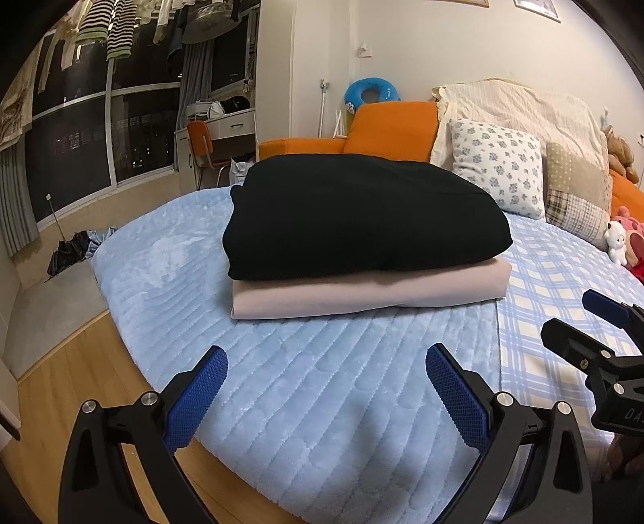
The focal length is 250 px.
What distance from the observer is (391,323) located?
0.225 metres

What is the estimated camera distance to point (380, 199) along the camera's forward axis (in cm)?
20.1

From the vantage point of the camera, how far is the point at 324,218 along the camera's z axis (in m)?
0.188

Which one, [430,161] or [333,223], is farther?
[430,161]

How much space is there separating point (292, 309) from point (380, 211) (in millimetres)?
113

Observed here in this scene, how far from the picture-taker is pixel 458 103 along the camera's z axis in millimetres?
876

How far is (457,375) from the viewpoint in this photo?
0.264 feet

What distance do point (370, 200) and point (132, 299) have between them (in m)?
0.278

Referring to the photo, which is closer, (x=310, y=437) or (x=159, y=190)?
(x=310, y=437)

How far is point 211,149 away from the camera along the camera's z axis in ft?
5.129

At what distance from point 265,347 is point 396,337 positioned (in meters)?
0.113

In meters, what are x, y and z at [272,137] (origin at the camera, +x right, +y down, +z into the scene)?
(-0.278, -0.802, 1.266)

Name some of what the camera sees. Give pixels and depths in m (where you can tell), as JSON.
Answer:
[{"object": "black garment", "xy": [362, 218], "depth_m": 0.191}, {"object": "orange cushion", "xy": [395, 125], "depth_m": 0.991}, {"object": "floral pillow", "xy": [499, 167], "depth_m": 0.669}, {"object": "dark window", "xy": [81, 145]}, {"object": "pale blue quilted blanket", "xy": [322, 395], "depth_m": 0.160}, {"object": "folded beige garment", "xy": [370, 292], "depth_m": 0.218}]

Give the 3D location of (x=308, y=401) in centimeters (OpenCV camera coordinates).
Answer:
(-0.8, 8.4, 15.5)

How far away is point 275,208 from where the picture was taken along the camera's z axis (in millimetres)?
191

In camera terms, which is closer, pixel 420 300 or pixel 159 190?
pixel 420 300

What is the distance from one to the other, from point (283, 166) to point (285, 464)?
0.257 meters

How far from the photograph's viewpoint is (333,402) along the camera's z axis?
6.10 inches
